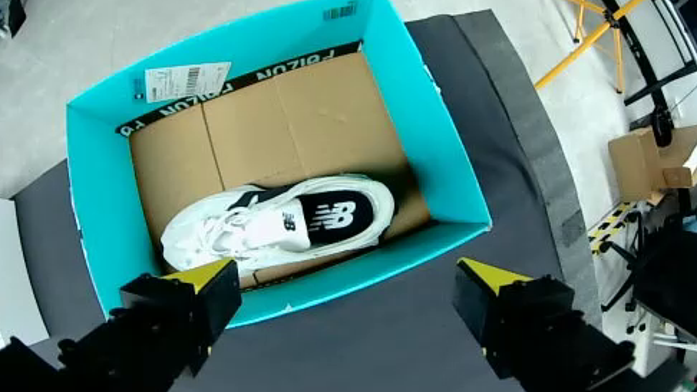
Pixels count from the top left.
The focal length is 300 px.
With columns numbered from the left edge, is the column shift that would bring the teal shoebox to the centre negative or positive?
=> positive
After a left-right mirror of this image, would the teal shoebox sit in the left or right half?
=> right
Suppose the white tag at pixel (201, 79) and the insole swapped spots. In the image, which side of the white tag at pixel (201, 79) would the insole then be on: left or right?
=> left
